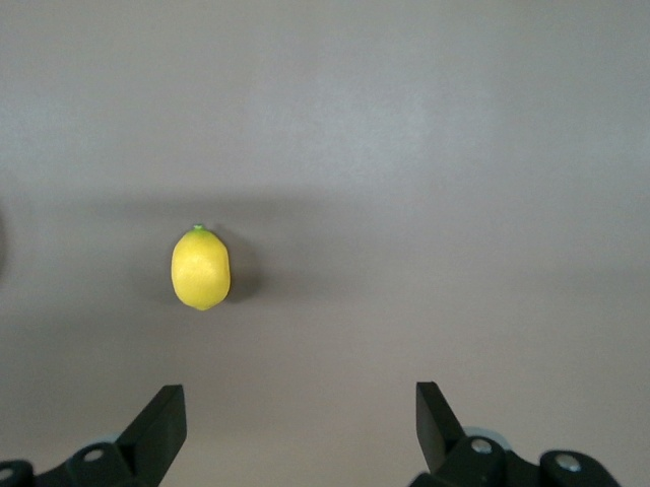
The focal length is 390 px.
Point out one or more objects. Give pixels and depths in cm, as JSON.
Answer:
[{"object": "lemon", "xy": [201, 268], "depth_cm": 40.2}]

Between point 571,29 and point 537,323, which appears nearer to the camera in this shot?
point 571,29

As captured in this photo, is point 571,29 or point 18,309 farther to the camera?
point 18,309

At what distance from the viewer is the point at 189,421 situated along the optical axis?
49.4 cm

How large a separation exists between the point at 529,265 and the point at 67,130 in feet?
1.812

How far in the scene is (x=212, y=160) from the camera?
43.7cm

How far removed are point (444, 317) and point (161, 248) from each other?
0.347 meters

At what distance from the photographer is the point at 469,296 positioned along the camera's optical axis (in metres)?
0.480

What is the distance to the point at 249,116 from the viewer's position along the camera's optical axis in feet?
1.410

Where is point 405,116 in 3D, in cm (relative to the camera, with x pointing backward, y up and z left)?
(-43.7, 14.4, -8.7)

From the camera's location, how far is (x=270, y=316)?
0.473 m

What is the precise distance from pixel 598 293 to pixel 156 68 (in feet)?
1.910

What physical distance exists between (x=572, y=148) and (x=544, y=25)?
0.455 feet

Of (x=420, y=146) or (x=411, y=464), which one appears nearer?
(x=420, y=146)

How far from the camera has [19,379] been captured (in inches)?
18.65

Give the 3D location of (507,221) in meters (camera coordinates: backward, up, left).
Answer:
(-0.464, 0.028, -0.213)

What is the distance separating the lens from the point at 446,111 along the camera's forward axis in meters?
0.438

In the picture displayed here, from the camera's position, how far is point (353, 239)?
46.1 cm
